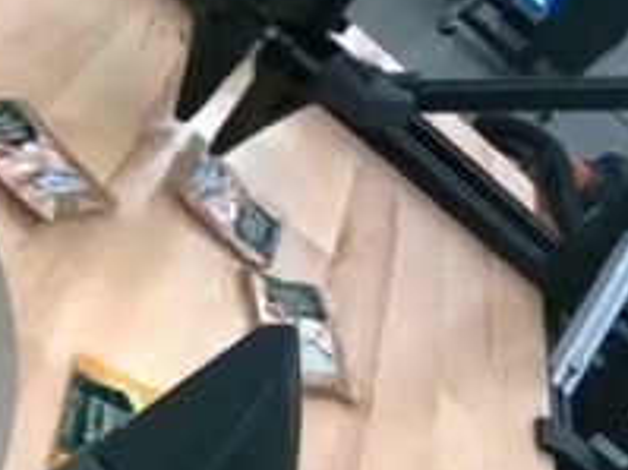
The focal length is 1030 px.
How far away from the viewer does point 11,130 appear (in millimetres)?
498

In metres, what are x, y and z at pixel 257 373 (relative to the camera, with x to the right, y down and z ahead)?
(-0.005, 0.012, 0.092)

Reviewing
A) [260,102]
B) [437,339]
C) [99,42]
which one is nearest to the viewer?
[260,102]

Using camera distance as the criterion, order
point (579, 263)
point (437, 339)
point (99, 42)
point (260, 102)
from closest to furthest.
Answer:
point (260, 102) < point (99, 42) < point (437, 339) < point (579, 263)

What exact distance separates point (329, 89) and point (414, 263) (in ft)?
0.66

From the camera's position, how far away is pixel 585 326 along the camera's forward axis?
2.465 feet

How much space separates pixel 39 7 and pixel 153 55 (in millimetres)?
79

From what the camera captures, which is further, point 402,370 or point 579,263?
point 579,263

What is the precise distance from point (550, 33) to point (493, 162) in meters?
3.19

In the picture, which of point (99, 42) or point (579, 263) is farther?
point (579, 263)

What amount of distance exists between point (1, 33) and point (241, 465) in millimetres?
511

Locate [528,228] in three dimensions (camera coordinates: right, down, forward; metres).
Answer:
(0.180, -0.006, 0.843)

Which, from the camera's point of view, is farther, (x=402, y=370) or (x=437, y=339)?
(x=437, y=339)

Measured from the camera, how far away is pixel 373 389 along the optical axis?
0.57 meters

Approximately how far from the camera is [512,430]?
2.122ft

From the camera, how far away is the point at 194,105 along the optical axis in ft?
1.94

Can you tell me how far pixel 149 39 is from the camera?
652mm

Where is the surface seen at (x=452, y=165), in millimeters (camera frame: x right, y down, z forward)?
(112, -56, 812)

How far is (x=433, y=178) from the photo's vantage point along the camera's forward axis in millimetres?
786

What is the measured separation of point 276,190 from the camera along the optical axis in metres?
0.64

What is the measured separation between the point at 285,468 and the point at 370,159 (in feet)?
2.19

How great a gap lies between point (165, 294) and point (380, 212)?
0.816ft

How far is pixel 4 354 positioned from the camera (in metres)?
0.41
